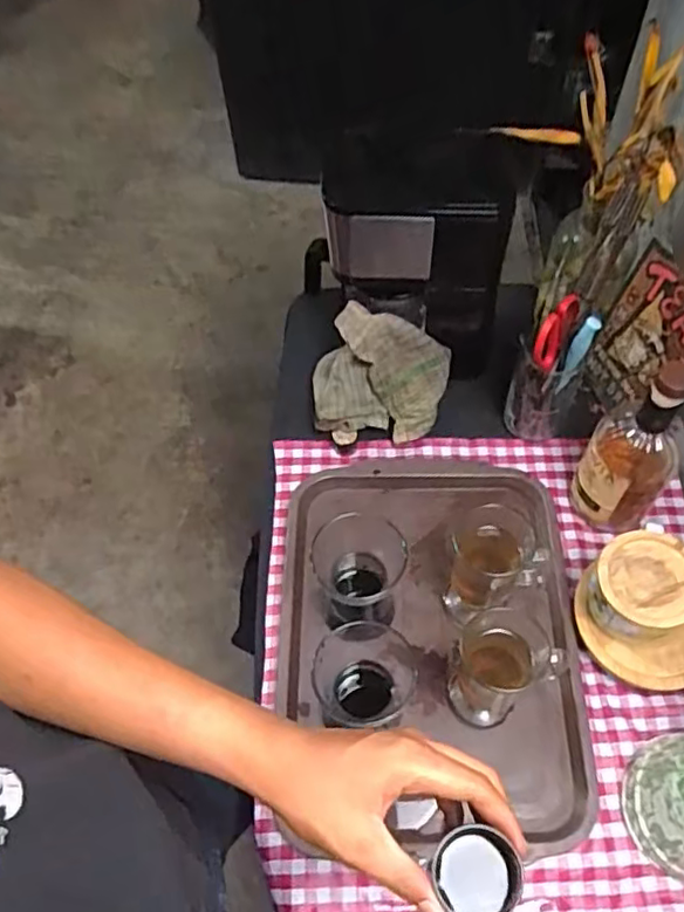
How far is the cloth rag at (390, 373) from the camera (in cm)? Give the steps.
Endpoints: (348, 300), (348, 446)
Physical span ≈ 17.7 cm
Apparent span = 446 - 300 = 146 px
Focal length ≈ 690 px
Depth = focal length × physical span / apparent span = 690 × 17.7 / 146 = 83.7 cm
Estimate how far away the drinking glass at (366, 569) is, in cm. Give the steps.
Endpoints: (356, 512), (356, 621)
Physical span ≈ 11.1 cm
Apparent span = 621 - 512 = 109 px
Depth = focal length × physical span / apparent span = 690 × 11.1 / 109 = 70.3 cm
